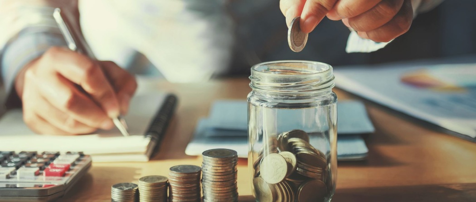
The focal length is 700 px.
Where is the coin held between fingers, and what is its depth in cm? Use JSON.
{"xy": [296, 36], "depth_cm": 52.8}
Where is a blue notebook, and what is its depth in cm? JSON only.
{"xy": [236, 128], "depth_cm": 64.1}
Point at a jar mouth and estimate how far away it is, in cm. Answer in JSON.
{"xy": [291, 76], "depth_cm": 49.3}
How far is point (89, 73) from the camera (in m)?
0.637
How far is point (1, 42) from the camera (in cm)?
77.0
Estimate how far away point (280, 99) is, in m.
0.508
